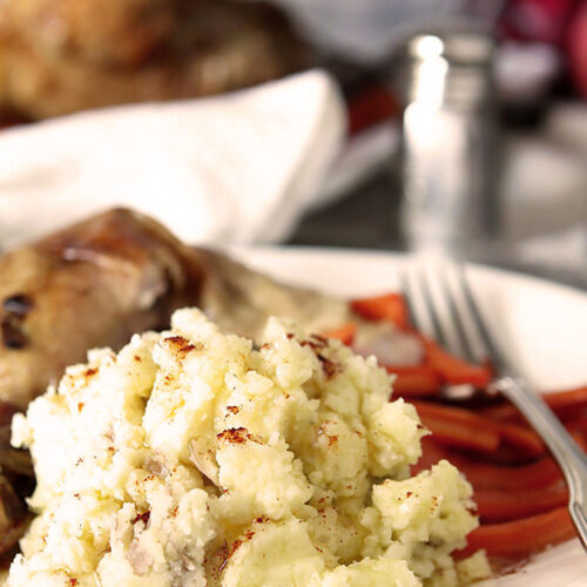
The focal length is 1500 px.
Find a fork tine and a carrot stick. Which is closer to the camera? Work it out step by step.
Fork tine: pixel (478, 317), depth ~ 48.9 cm
Carrot stick: pixel (491, 471), depth ~ 42.0 cm
Compare the depths: 42.0 < 48.9
Closer: carrot stick
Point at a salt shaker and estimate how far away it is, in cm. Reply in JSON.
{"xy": [449, 142], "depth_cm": 67.4}
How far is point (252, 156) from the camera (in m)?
0.625
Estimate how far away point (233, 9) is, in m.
0.730
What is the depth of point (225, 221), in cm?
60.0
